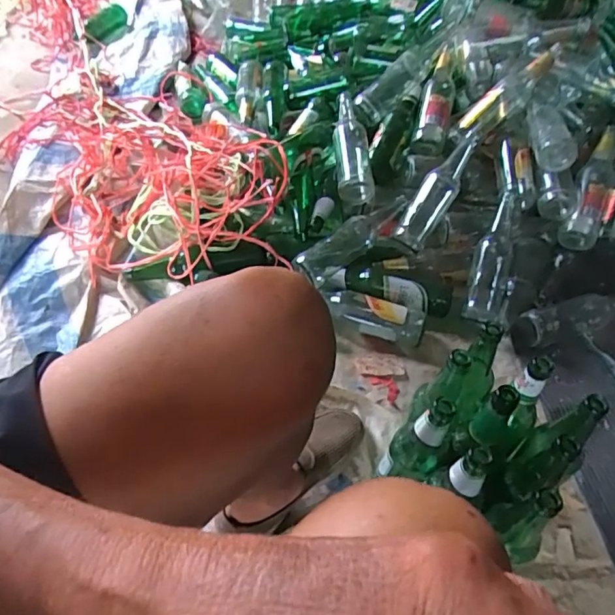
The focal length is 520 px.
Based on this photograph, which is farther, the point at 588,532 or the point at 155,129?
the point at 155,129

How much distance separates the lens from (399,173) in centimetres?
121.0

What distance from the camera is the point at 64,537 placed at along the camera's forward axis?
0.166 m

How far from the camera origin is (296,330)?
1.023ft

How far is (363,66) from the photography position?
4.399ft

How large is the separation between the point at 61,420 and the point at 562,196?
1057mm

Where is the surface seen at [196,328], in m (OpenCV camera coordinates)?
(-0.066, 0.013, 0.306)

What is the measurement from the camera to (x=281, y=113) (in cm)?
141.5

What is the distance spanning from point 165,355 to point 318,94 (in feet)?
3.949

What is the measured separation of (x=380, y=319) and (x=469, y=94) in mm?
697

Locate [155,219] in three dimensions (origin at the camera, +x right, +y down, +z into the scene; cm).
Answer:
(-31.8, -18.3, 107.5)

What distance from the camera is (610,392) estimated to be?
93.1cm

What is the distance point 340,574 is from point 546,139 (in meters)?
1.111

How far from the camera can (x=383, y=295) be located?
1.007 meters

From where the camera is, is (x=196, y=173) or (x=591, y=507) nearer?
(x=591, y=507)

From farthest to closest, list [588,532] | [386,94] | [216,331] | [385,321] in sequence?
[386,94] > [385,321] > [588,532] > [216,331]

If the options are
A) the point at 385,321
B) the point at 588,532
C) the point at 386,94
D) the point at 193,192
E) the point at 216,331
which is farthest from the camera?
the point at 386,94

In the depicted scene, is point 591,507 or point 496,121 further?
point 496,121

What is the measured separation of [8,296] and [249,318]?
87.4 centimetres

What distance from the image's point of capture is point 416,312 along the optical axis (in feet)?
3.191

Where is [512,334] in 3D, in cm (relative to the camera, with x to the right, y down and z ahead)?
(39.5, 5.2, 99.5)

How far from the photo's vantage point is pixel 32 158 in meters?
1.323

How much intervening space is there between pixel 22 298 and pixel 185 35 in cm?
143.9
